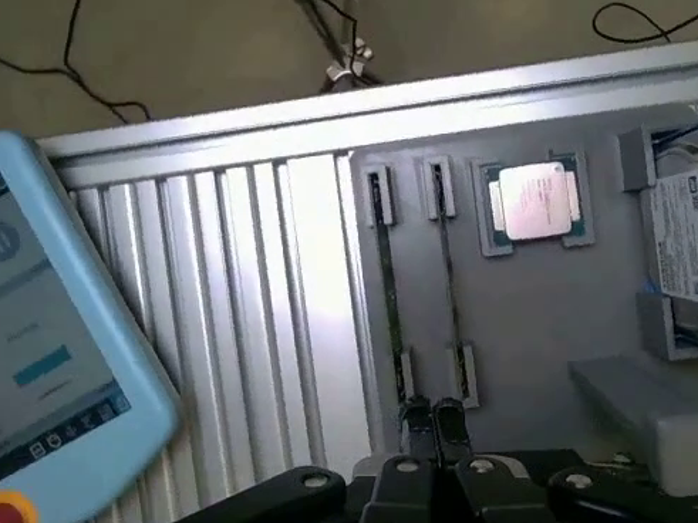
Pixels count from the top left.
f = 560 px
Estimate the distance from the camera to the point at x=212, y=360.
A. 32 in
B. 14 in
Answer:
B.
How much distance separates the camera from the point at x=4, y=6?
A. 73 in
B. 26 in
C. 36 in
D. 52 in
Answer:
D.
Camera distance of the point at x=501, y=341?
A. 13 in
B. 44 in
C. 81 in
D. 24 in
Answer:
A.
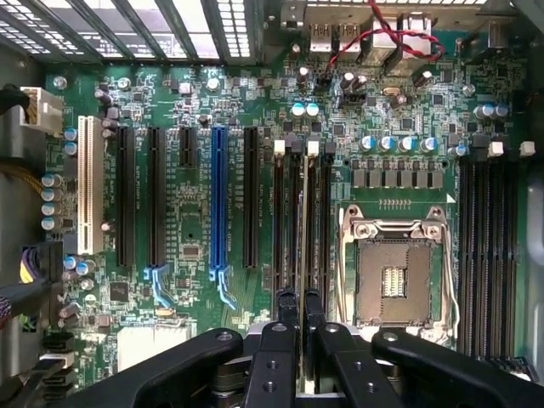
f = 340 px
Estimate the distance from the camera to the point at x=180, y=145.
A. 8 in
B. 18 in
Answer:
A.
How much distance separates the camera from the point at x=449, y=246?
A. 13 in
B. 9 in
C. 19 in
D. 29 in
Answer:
B.
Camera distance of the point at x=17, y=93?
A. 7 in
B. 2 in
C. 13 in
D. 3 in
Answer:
A.
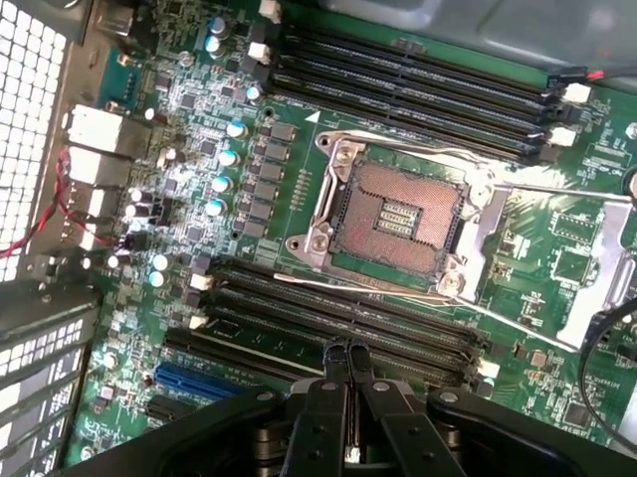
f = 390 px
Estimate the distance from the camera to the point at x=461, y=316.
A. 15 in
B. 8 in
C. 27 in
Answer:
B.
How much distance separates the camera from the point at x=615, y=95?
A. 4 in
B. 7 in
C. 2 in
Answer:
B.
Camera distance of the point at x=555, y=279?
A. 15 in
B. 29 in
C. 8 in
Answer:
C.
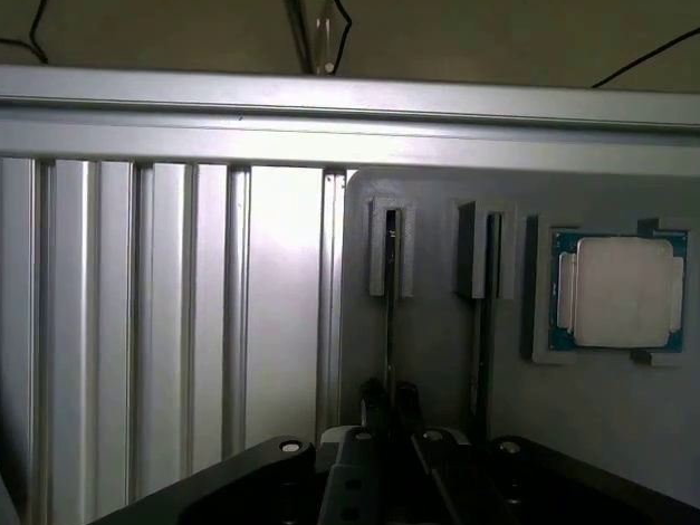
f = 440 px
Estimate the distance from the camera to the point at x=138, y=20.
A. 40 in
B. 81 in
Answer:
A.
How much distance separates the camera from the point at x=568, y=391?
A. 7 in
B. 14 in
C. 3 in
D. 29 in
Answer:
A.
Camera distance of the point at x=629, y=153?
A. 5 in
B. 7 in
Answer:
B.
